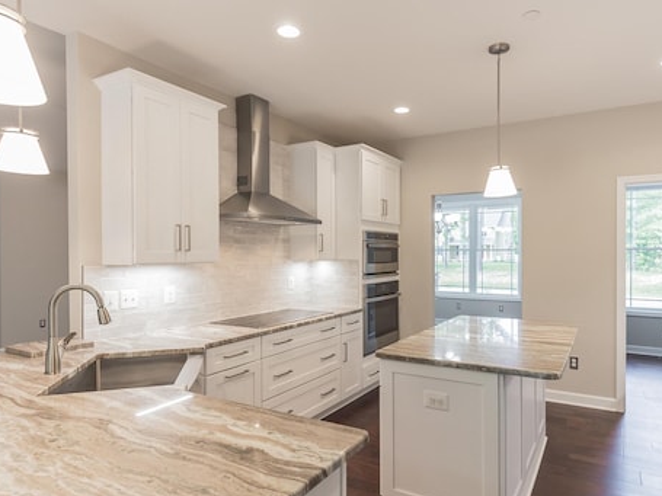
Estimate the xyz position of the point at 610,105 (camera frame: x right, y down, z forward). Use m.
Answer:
(2.45, -1.25, 3.56)

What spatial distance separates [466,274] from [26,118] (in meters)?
6.26

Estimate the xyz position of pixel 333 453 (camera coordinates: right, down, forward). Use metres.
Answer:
(0.01, 0.50, 1.03)

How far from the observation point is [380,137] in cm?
480

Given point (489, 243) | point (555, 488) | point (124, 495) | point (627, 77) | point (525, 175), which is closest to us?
point (124, 495)

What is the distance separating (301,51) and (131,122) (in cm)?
112

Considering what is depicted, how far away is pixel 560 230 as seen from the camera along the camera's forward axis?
12.7 feet

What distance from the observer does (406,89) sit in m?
3.35

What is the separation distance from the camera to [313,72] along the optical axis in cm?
309

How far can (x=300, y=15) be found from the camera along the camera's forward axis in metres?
2.35

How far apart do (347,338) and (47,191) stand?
16.8 ft

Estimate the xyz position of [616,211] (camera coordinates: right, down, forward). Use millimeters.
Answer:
(2546, -324, 3608)

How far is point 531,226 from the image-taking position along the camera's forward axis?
4.02 metres

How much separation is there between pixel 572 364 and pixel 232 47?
3820 mm

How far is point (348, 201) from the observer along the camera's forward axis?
4152 millimetres

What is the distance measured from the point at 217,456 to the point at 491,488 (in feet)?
4.87

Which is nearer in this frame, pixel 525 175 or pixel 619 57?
pixel 619 57

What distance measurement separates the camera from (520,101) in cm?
351

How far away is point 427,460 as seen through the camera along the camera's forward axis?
6.86 feet

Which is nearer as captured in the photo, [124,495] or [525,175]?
[124,495]

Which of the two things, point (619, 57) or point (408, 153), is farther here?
point (408, 153)

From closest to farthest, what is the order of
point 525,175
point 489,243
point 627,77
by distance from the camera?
point 627,77 → point 525,175 → point 489,243

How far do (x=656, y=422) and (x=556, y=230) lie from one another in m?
1.80
